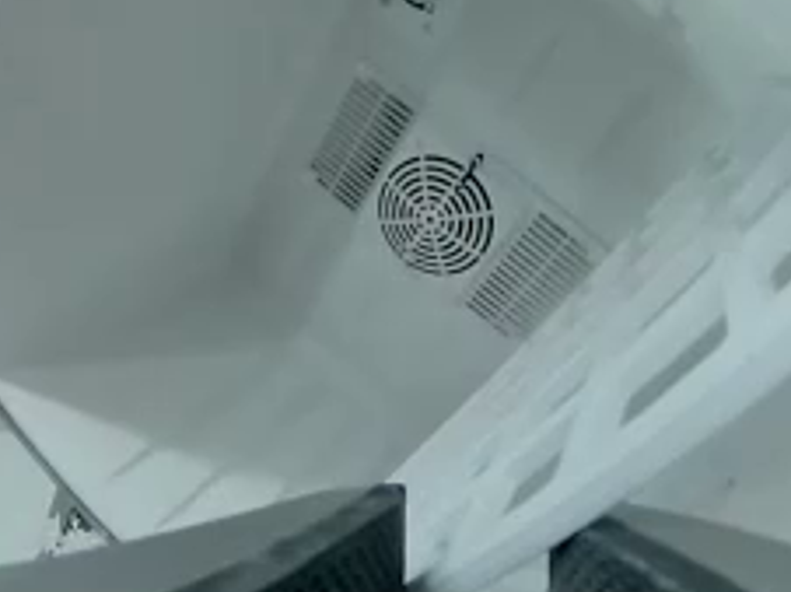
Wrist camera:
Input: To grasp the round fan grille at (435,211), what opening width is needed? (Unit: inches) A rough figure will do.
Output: about 3 inches
